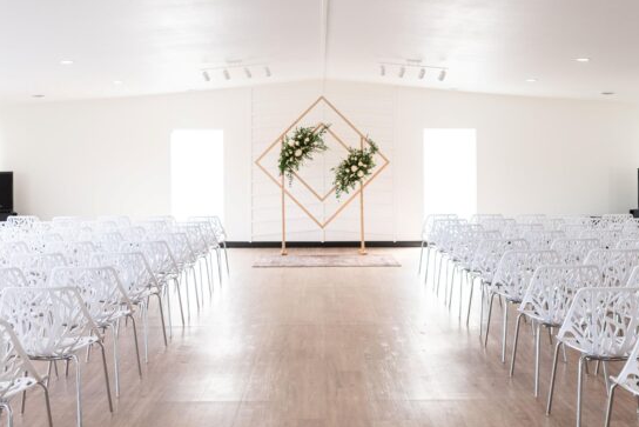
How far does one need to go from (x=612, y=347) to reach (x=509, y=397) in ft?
4.65

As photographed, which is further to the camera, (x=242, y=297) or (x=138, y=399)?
(x=242, y=297)

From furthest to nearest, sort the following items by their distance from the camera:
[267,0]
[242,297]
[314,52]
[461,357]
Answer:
[314,52] > [242,297] > [267,0] > [461,357]

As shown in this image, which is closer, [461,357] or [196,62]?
[461,357]

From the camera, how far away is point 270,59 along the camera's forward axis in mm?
14704

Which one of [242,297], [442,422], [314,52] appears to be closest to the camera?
[442,422]

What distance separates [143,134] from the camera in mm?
19459

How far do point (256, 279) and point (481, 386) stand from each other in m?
7.36

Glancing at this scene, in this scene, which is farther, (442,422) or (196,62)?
(196,62)

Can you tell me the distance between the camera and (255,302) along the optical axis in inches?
445

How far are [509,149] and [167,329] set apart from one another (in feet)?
38.2

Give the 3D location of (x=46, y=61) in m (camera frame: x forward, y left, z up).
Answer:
(12.49, 3.66, 2.04)

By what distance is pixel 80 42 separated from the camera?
11.0 m

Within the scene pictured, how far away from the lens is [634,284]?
5.82m

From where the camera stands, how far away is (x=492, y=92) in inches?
744

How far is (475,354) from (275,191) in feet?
38.3

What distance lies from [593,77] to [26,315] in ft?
36.8

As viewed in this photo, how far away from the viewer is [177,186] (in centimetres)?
1952

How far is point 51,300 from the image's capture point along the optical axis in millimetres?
5426

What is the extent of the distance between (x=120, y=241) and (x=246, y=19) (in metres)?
2.94

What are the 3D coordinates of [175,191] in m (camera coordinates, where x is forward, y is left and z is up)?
(19.50, 2.99, 0.48)

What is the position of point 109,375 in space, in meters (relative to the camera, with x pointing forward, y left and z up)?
(7.44, 1.64, -1.26)

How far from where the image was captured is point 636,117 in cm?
1936
